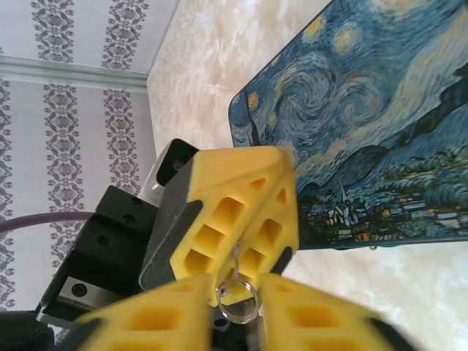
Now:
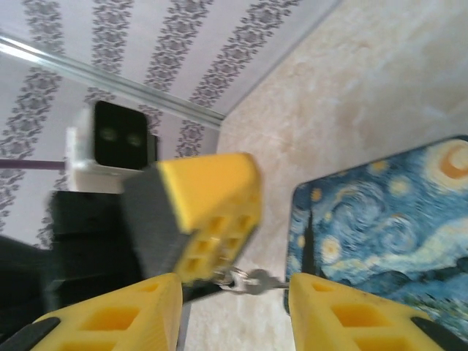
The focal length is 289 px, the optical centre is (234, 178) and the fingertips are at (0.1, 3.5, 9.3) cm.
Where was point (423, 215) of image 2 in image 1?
[383, 60]
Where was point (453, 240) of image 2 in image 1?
[429, 73]
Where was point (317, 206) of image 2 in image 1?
[258, 113]
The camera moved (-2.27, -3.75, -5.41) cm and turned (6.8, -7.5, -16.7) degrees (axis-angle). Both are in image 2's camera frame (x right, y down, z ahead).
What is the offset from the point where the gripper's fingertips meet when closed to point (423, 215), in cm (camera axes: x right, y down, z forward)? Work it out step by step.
Match in image 1: (383, 60)
Lens distortion: small
With the camera's turn undone = (383, 60) rotated by (-6.8, 7.5, 16.7) degrees = (453, 145)
Shift in y = 145 − 215 = -70 px
Pixels from centre = 145 − 178 = -33 px
Depth = (focal length × move down − pixels from centre × move ahead) ÷ shift = (289 × (-3.75) − (-33) × (-5.41)) ÷ (-70) = (-1083.75 − 178.53) ÷ (-70) = -1262.28 ÷ (-70) = 18.0 cm
Right of the camera = (x − centre x) × depth ÷ focal length = (423 − 234) × 18.0 ÷ 289 = 11.8 cm
Down from the camera = (y − centre y) × depth ÷ focal length = (215 − 178) × 18.0 ÷ 289 = 2.3 cm
Offset = (right, down, depth) − fingertips = (11.8, 2.3, 18.0) − (0.1, 3.5, 9.3) = (11.7, -1.2, 8.7) cm
If I closed now, would that point be between the fingertips? no
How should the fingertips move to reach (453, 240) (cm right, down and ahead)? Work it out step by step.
Match in image 1: (429, 73)
Lens distortion: small
With the camera's turn undone = (429, 73) rotated by (-6.8, 7.5, 16.7) degrees = (503, 171)
Shift in y = 171 − 240 = -69 px
Pixels from centre = 171 − 178 = -7 px
Depth = (focal length × move down − pixels from centre × move ahead) ÷ shift = (289 × (-3.75) − (-7) × (-5.41)) ÷ (-69) = (-1083.75 − 37.87) ÷ (-69) = -1121.62 ÷ (-69) = 16.3 cm
Right of the camera ≈ 12.6 cm
Down from the camera ≈ 3.5 cm
Offset = (right, down, depth) − fingertips = (12.6, 3.5, 16.3) − (0.1, 3.5, 9.3) = (12.5, 0.0, 7.0) cm
If I closed now, would that point be between the fingertips? no
